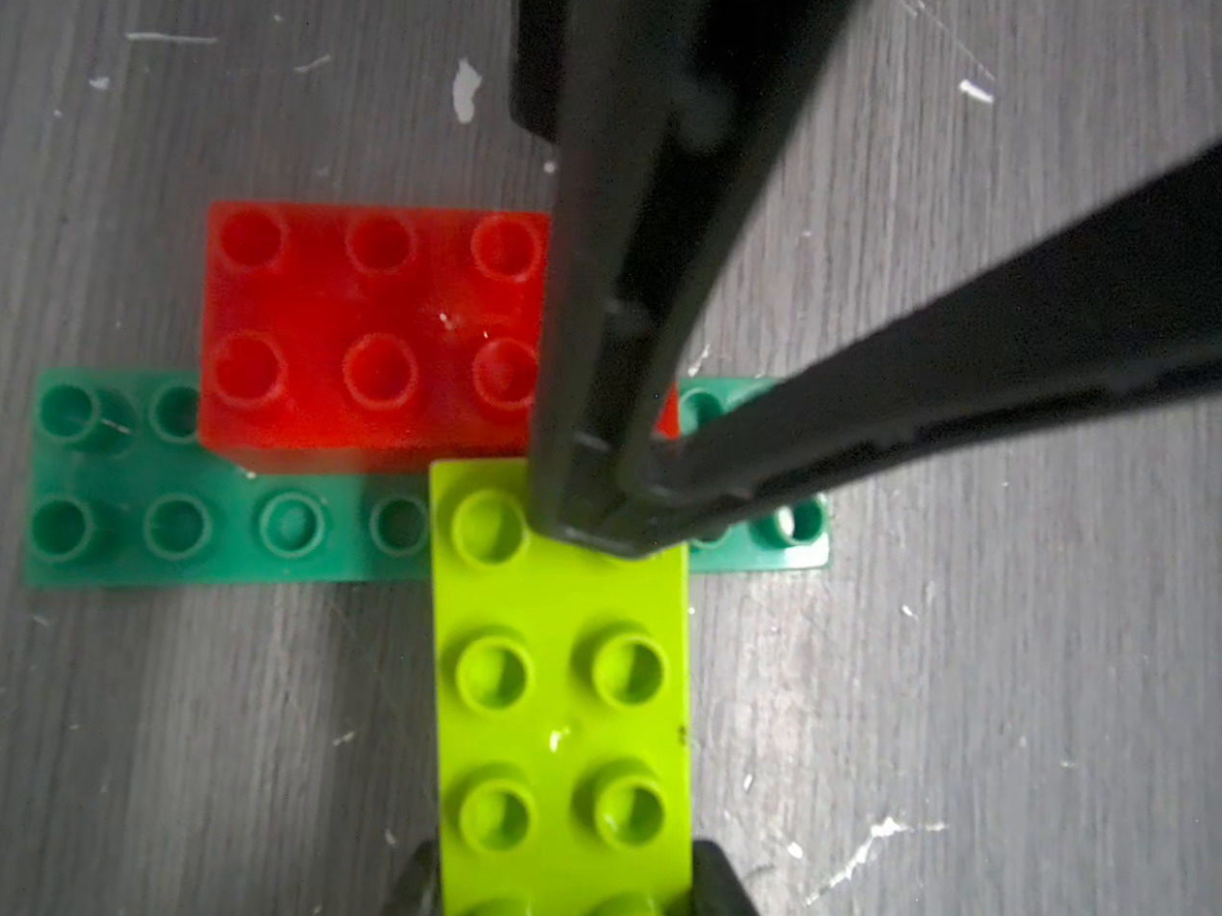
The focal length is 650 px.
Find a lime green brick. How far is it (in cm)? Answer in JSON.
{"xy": [563, 624], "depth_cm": 8.2}
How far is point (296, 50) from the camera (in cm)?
12.9
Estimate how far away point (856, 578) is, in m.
0.131
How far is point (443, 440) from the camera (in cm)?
9.0
